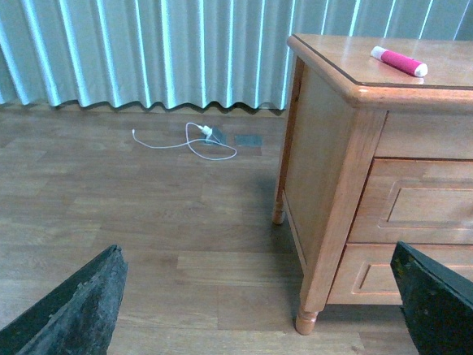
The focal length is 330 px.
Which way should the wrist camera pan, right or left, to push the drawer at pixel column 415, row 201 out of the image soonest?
left

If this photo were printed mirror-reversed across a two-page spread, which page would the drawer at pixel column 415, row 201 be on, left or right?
left

